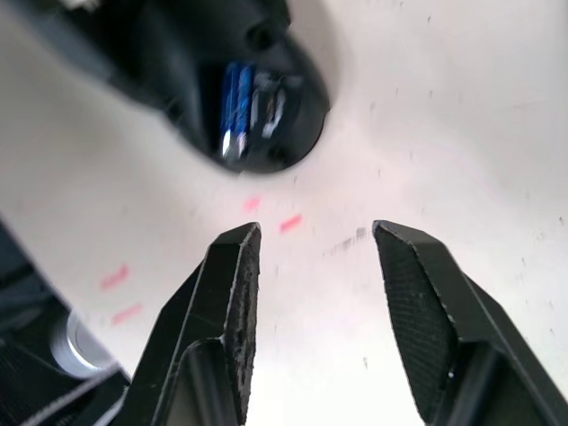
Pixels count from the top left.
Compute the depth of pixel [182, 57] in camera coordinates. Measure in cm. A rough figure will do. It's about 12cm away.
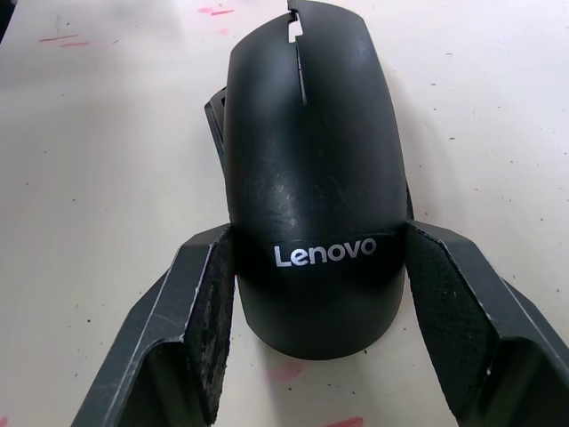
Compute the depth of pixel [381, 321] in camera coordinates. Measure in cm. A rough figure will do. It's about 9cm away.
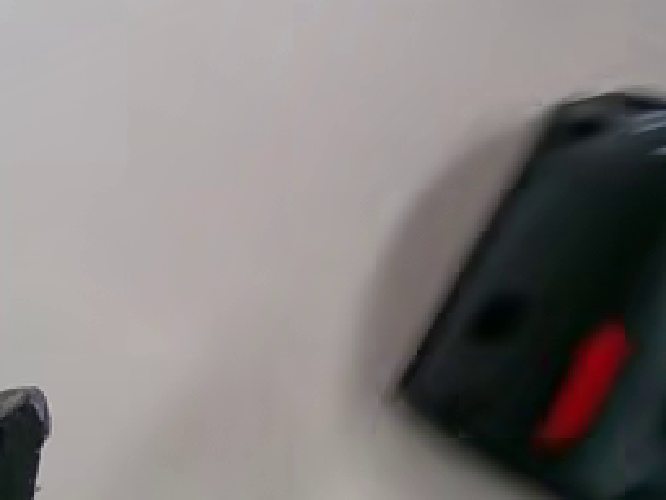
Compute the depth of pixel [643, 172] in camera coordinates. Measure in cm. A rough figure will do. It's about 19cm away.
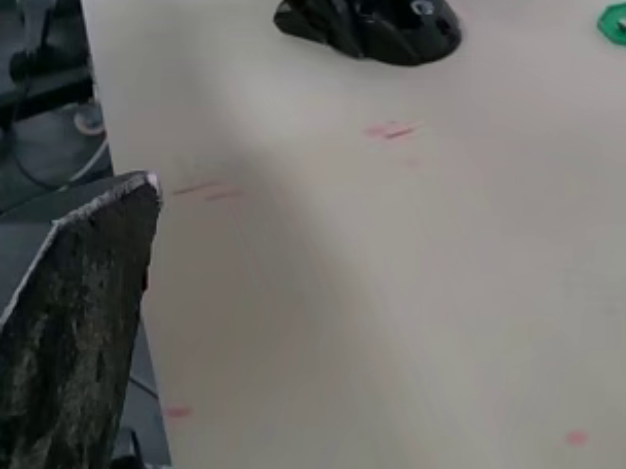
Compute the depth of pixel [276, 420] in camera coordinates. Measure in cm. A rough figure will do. It's about 28cm away.
